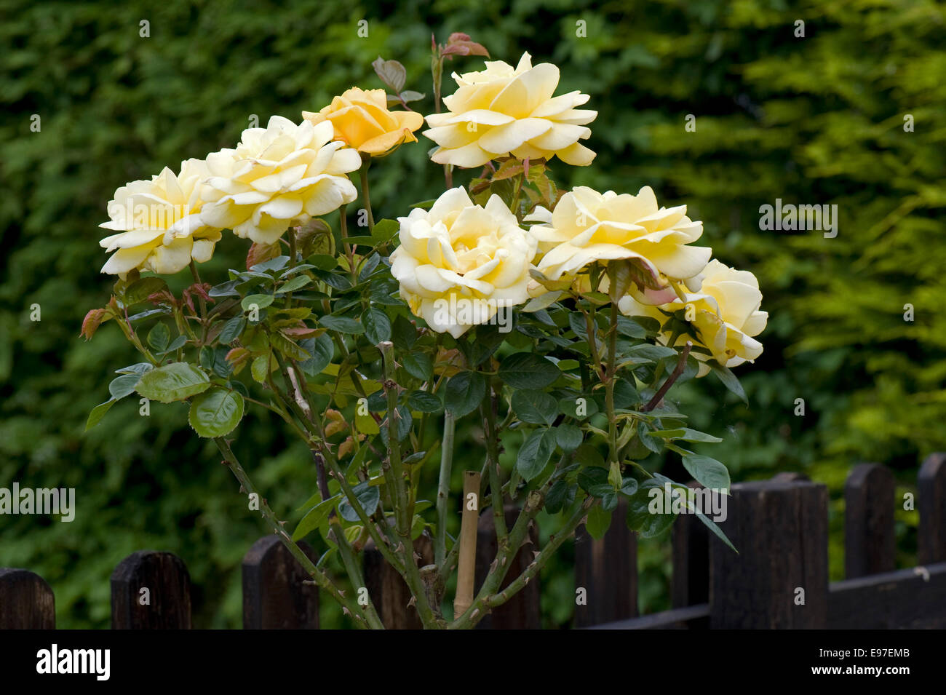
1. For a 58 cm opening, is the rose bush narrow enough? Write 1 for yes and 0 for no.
1
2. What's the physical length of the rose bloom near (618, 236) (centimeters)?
10.3 cm
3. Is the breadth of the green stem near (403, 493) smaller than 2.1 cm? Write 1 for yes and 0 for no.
1
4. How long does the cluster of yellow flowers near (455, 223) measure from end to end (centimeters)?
37.2 cm
